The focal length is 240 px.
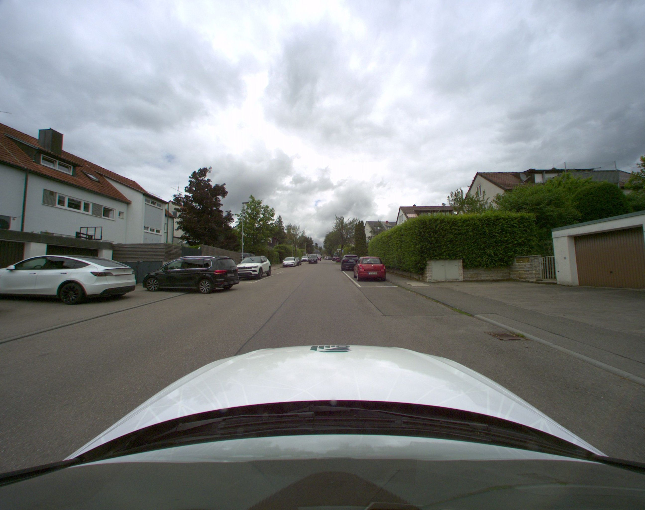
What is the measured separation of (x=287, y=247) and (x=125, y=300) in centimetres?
4927

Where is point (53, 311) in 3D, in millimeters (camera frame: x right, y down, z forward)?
(-8260, 1713, 7277)

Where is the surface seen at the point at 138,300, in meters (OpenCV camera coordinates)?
(-7.05, 1.74, 9.01)

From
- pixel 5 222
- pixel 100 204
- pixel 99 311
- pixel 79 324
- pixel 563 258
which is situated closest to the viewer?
pixel 79 324

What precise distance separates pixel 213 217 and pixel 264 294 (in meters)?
24.6

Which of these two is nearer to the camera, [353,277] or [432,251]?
[432,251]

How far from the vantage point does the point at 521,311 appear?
6.27 metres

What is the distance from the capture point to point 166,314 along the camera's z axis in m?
6.69

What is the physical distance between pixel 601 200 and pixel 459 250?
930cm

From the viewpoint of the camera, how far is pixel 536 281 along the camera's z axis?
480 inches

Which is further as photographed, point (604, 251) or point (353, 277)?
point (353, 277)

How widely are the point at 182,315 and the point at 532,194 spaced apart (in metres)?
19.0

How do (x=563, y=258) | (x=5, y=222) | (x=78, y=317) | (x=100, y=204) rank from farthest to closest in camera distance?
(x=100, y=204), (x=5, y=222), (x=563, y=258), (x=78, y=317)

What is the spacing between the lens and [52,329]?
221 inches

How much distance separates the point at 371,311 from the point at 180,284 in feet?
29.2

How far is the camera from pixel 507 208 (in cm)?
1529

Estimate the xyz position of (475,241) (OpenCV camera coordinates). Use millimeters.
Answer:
(8328, -688, 13540)

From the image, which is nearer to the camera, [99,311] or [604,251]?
[99,311]

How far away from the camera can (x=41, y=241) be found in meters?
10.5

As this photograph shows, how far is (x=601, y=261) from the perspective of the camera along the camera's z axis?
9.56 metres

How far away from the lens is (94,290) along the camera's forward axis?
8.19 meters

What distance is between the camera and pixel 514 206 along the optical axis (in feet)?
49.9

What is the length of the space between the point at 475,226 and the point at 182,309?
14.5 meters
